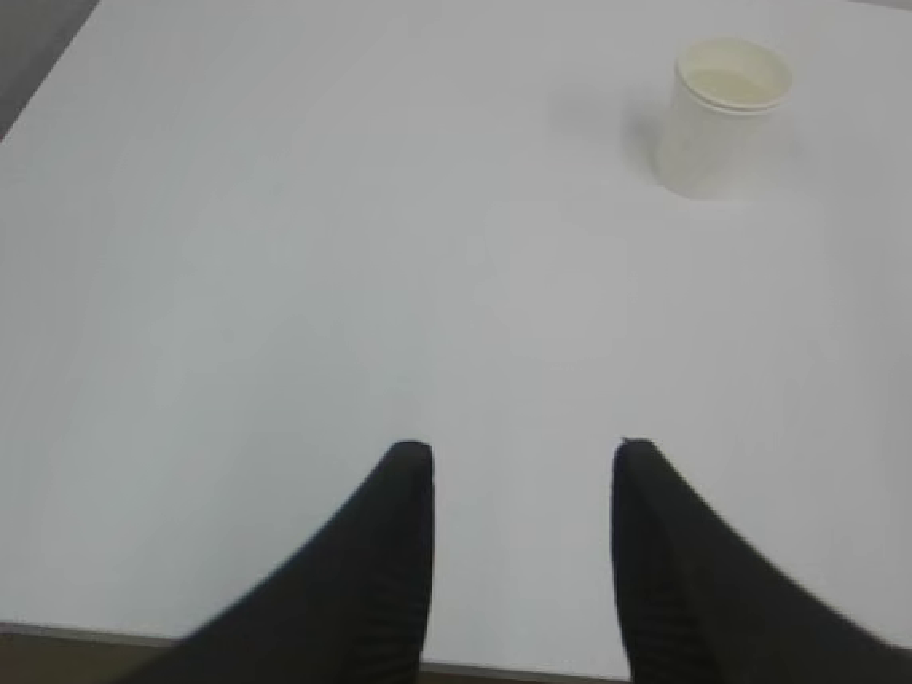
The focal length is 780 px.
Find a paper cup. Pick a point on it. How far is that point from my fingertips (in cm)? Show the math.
Where the fingertips would meet: at (525, 499), depth ≈ 12.0 cm
Paper cup: at (731, 80), depth ≈ 50.1 cm
Ahead = object depth - fingertip depth = 50.1 - 12.0 = 38.1 cm
Right of the fingertips ≈ 13.8 cm
Down from the fingertips ≈ -16.7 cm
Straight-line distance = sqrt(ahead^2 + right^2 + down^2) = sqrt(38.1^2 + 13.8^2 + (-16.7)^2) = 43.8 cm
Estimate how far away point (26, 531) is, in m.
0.34
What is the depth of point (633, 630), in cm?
10.5
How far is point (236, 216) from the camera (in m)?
0.47
